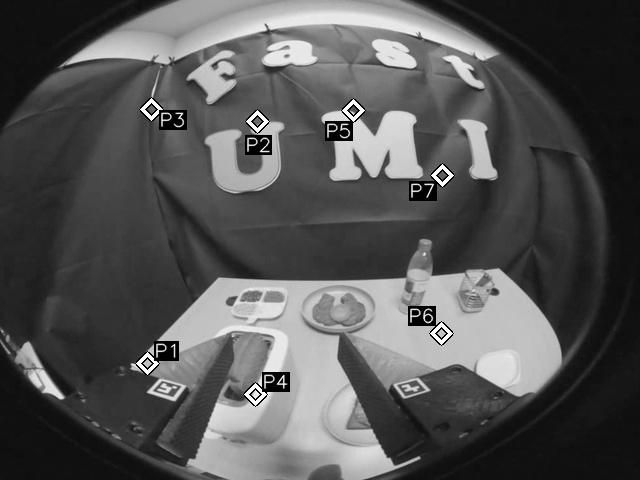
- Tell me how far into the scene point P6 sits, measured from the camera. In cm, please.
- 43.2 cm
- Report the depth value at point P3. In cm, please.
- 53.6 cm
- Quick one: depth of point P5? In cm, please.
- 65.3 cm
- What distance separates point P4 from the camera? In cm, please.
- 17.0 cm
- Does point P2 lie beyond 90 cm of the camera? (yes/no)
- No
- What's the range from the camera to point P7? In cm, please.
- 70.2 cm
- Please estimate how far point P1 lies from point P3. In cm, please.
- 112.2 cm
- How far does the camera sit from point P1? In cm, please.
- 31.2 cm
